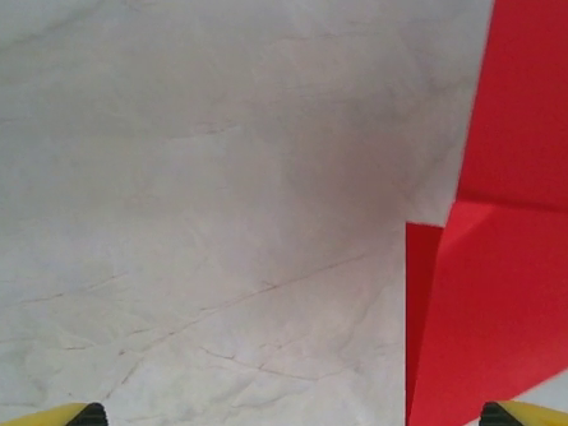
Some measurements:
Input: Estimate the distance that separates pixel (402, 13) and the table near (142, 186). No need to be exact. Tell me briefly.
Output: They're about 18 centimeters apart.
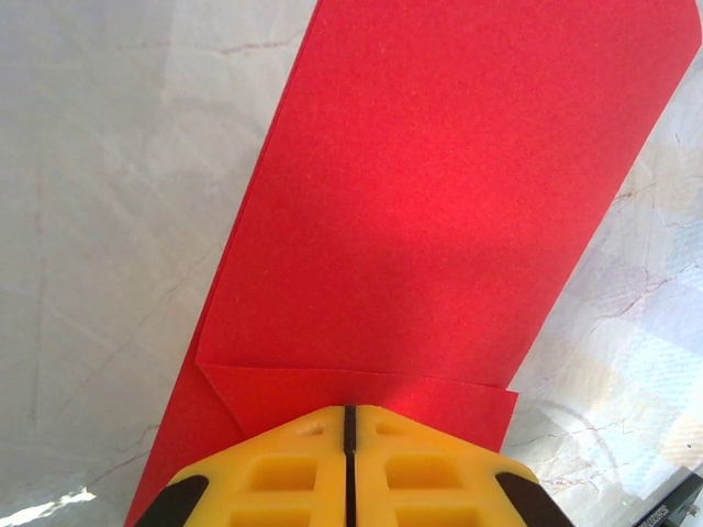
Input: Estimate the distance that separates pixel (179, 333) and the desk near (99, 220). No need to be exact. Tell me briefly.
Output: They're about 2 centimeters apart.
